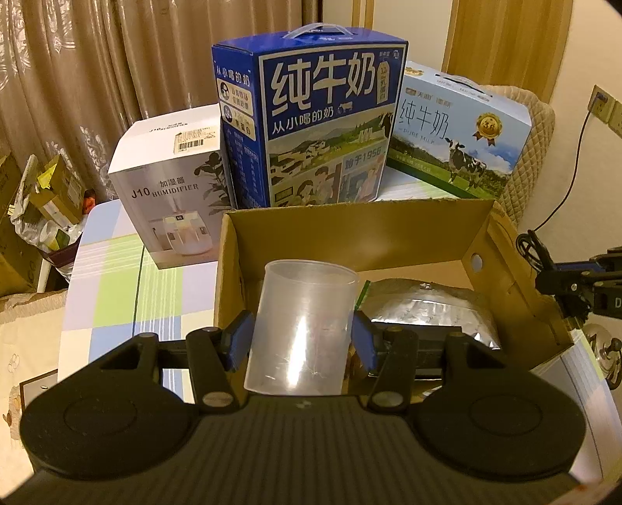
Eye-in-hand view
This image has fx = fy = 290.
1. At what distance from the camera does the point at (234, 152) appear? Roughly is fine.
33cm.
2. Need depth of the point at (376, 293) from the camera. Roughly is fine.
35cm or so.
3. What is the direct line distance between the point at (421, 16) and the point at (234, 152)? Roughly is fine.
I get 55cm.
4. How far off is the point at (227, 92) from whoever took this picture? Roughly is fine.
Close to 26cm.
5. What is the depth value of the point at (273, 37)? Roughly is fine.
Roughly 25cm from the viewpoint.
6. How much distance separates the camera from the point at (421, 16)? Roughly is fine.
46cm or so.
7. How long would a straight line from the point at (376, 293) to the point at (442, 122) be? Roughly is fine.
approx 32cm
